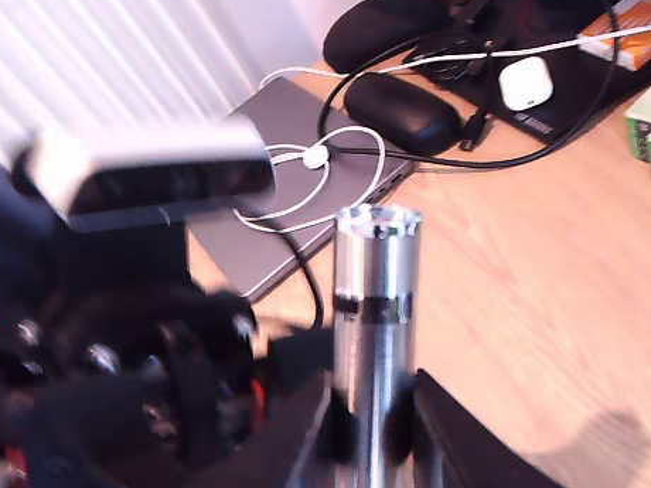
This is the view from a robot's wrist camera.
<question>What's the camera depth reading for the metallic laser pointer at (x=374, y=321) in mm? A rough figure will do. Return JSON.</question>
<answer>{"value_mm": 114}</answer>
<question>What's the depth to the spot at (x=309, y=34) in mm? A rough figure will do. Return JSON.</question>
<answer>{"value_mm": 965}</answer>
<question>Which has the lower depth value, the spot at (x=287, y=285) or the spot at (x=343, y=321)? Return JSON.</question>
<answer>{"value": "spot at (x=343, y=321)"}</answer>
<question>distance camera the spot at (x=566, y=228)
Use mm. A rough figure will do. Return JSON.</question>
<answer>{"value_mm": 528}</answer>
